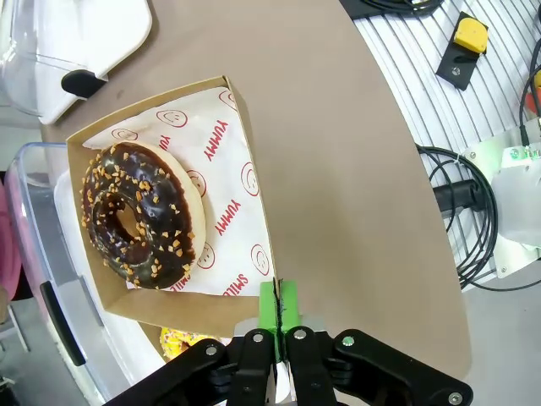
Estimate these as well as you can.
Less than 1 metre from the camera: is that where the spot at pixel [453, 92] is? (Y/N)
Y

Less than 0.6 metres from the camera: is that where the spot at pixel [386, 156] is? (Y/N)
Y

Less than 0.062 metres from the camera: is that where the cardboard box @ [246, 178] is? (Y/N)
N

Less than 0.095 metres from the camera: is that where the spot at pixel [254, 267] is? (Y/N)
N

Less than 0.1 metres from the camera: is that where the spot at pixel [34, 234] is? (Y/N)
N

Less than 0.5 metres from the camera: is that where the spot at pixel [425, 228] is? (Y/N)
Y

